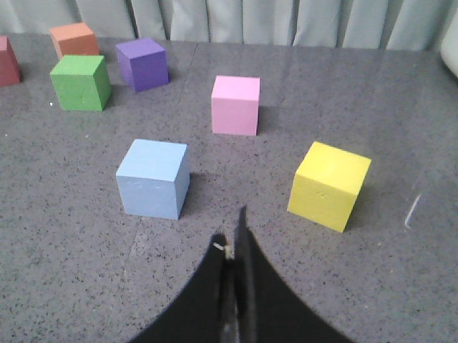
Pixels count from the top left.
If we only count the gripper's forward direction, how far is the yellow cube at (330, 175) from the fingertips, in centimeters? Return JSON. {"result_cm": 22.6}
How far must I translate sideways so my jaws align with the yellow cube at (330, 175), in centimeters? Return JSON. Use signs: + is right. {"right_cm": 9.8}
